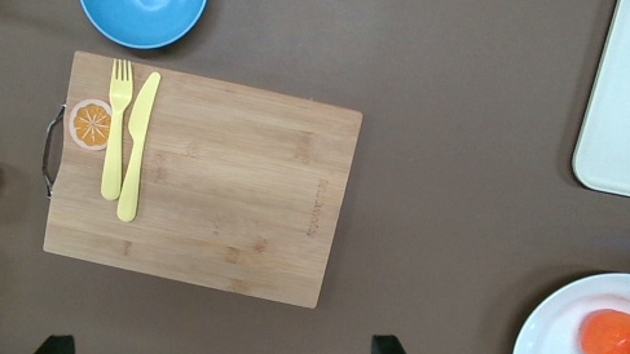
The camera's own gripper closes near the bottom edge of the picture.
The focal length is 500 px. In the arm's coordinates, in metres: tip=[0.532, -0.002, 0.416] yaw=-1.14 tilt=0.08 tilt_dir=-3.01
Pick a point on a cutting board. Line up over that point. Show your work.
Cutting board: pixel (228, 197)
Spot straight below the gripper: (256, 152)
Gap right in the picture ≈ -0.032 m
Gap up in the picture ≈ -0.051 m
Picture right, in the arm's axes = (cos(yaw), sin(yaw)) = (cos(-1.14), sin(-1.14)) = (0.418, -0.909)
Picture up, in the arm's axes = (-sin(yaw), cos(yaw)) = (0.909, 0.418)
Move = gap right × picture right + gap up × picture up = -0.032 × (0.418, -0.909) + (-0.051) × (0.909, 0.418) = (-0.060, 0.008) m
New position = tip + move = (0.532, -0.002) + (-0.060, 0.008) = (0.472, 0.006) m
Distance to move = √((-0.060)² + 0.008²) = 0.061 m
Lined up before moving (within 0.02 m)? 0.061 ≥ 0.02, so no
